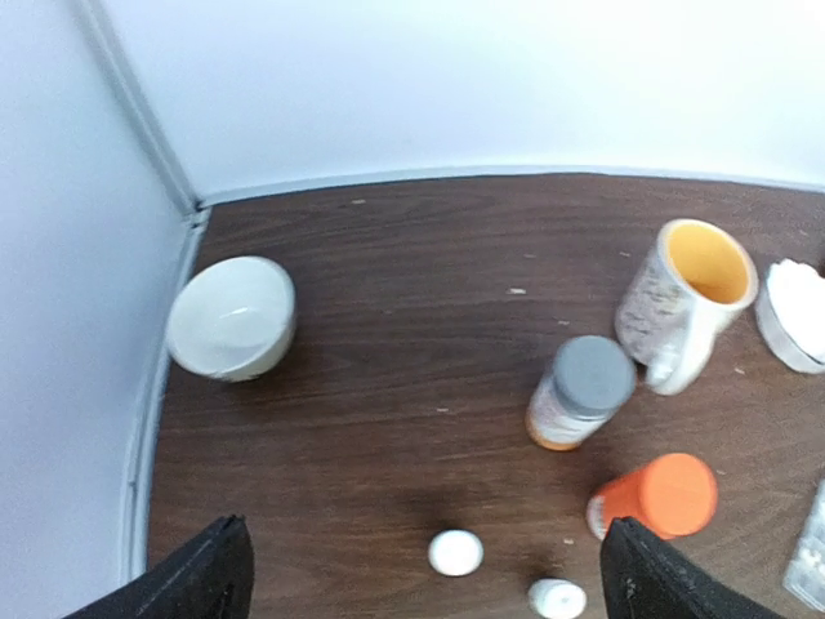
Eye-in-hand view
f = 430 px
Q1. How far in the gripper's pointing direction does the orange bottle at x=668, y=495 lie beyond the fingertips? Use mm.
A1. 95

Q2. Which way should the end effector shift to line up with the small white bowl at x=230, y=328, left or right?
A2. left

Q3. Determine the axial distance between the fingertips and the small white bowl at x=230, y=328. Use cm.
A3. 29

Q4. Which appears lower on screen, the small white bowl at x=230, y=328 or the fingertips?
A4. The fingertips.

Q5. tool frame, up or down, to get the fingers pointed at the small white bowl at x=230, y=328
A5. down

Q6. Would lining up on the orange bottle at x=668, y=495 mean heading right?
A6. Yes.

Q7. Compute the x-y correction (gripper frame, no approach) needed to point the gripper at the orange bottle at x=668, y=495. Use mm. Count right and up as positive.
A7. 144, -98

